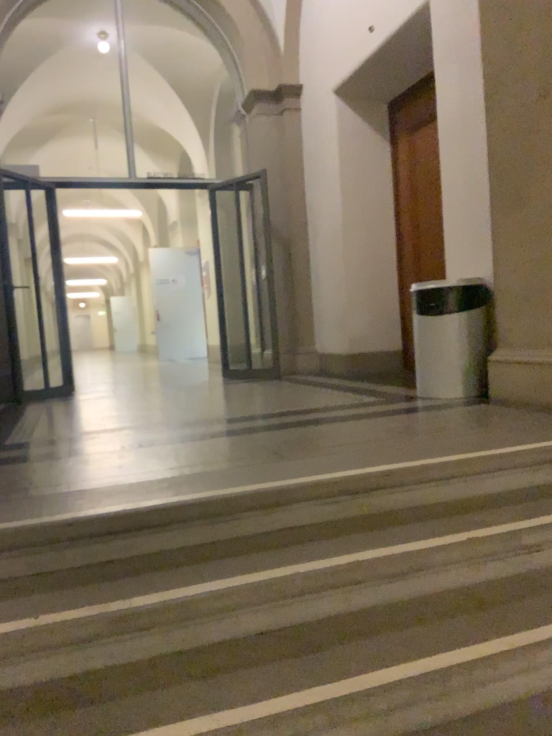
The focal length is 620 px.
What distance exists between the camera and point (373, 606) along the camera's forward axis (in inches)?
68.4

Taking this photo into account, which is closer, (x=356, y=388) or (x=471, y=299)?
(x=471, y=299)

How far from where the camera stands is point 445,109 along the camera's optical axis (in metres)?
4.10

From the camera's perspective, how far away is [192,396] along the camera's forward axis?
4336 mm

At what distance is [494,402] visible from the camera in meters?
3.30

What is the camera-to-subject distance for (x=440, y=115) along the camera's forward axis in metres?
4.14

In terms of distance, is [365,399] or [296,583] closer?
[296,583]

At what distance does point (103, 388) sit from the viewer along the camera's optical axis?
499cm

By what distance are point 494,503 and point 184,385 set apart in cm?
317

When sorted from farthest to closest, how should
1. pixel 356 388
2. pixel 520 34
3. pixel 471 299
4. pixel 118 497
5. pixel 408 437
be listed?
pixel 356 388 > pixel 471 299 > pixel 520 34 > pixel 408 437 > pixel 118 497

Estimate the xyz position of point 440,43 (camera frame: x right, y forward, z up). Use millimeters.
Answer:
(1112, 4152, 2134)

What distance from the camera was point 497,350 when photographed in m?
3.34

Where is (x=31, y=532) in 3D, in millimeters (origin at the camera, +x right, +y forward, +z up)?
(-689, 1747, -487)

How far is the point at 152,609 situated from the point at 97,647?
0.16 meters

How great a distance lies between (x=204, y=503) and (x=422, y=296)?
2437 millimetres

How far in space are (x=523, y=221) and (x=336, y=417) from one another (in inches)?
53.2

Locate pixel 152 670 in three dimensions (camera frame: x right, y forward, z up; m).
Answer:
(-0.30, 1.50, -0.76)

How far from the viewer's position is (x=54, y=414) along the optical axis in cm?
399

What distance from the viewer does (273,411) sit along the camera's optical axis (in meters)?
3.54

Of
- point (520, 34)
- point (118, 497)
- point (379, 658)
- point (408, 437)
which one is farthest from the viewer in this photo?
point (520, 34)

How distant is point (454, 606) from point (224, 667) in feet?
2.19

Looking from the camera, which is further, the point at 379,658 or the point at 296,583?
the point at 296,583

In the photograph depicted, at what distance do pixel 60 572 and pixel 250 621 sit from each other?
0.55m
